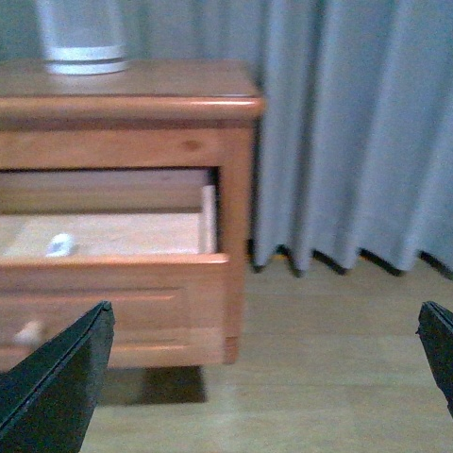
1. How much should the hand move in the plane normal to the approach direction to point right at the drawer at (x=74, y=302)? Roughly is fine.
171mm left / 185mm down
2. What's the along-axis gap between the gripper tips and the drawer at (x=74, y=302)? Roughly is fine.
around 218mm
